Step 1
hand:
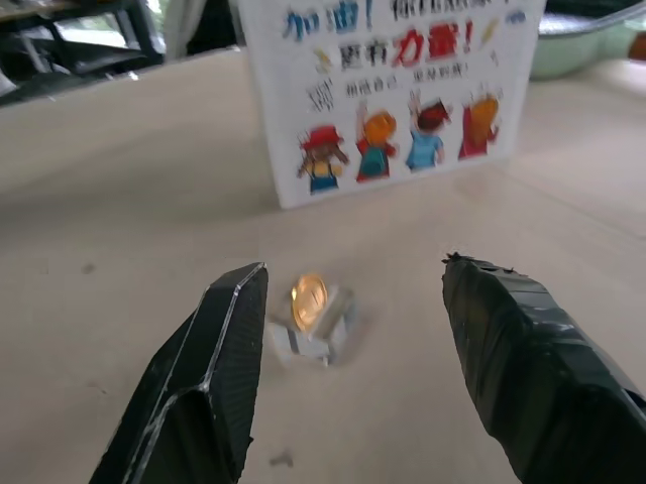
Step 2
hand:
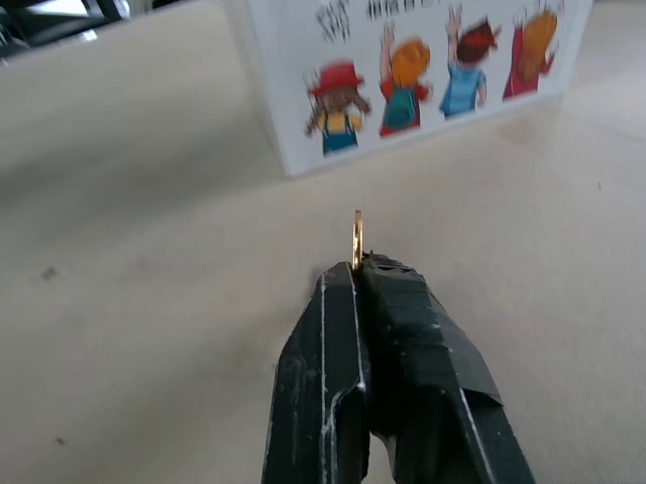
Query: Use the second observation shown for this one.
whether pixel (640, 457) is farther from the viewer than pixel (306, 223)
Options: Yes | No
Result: No
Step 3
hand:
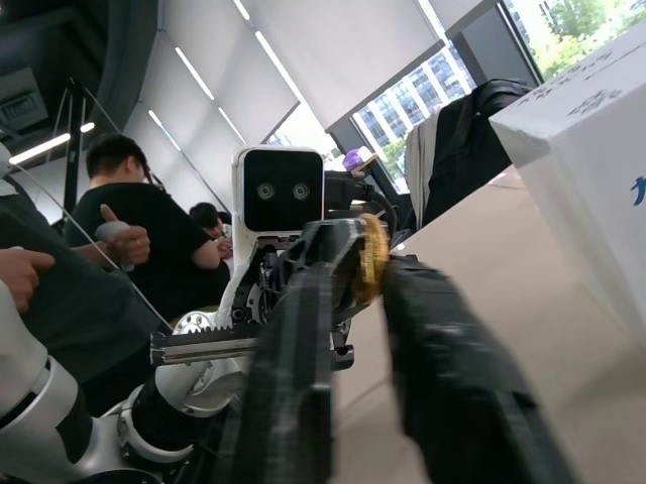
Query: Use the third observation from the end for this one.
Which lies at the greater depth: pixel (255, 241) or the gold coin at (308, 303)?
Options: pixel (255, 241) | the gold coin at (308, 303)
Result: pixel (255, 241)
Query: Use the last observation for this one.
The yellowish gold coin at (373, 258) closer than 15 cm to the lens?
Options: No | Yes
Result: Yes
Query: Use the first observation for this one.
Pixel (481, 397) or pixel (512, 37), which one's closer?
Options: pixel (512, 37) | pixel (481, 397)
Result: pixel (481, 397)
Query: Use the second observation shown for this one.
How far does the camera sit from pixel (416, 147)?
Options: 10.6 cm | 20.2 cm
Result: 20.2 cm
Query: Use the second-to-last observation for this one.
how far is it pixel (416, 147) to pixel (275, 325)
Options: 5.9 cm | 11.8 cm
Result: 11.8 cm
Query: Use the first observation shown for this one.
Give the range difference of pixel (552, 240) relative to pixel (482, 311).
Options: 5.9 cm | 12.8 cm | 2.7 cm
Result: 12.8 cm
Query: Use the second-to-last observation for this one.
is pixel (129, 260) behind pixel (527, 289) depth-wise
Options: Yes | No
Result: Yes
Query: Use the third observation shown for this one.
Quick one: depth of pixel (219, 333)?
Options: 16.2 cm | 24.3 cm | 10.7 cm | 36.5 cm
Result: 16.2 cm
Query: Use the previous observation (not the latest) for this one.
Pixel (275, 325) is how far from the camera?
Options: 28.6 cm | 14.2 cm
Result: 14.2 cm
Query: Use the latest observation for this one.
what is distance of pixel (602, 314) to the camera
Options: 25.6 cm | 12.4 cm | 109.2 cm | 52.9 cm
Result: 25.6 cm
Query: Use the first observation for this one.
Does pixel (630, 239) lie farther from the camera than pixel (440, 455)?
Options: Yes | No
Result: Yes
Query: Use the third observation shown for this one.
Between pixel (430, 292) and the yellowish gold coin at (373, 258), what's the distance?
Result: 2.0 cm.
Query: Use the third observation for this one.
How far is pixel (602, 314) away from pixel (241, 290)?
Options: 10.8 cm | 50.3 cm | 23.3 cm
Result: 23.3 cm
